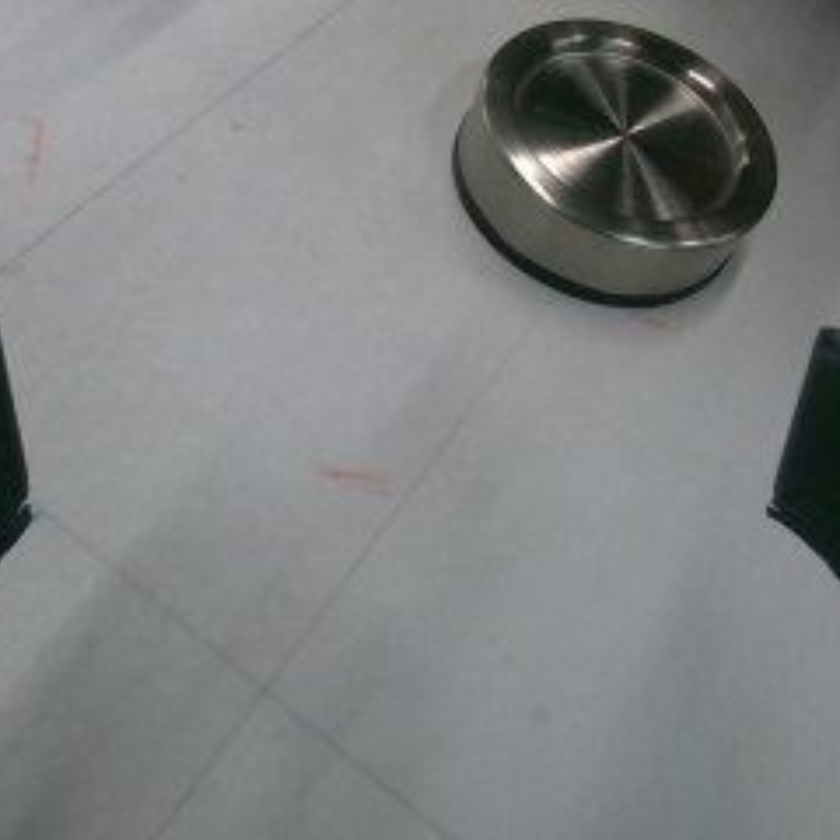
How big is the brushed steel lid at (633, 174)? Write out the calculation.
True span: about 6.6 cm
Edge pixels: (478, 96), (747, 231)
Span in pixels = sqrt((747 - 478)^2 + (231 - 96)^2) = 301 px
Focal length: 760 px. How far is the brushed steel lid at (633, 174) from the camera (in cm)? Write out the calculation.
Depth = focal length * true span / span in pixels = 760 * 6.6 / 301 = 16.7 cm
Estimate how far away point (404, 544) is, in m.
0.14
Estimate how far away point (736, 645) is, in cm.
14.4
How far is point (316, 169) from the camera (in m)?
0.18
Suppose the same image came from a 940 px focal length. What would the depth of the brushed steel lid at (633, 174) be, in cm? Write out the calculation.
Depth = focal length * true span / span in pixels = 940 * 6.6 / 301 = 20.6 cm
